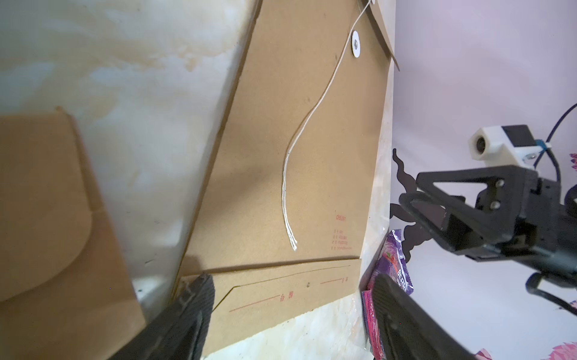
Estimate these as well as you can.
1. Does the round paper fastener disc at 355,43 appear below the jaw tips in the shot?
no
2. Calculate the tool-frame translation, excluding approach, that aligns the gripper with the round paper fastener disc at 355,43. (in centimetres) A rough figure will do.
right 7 / up 11
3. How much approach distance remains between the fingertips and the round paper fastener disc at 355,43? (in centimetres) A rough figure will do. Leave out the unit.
18
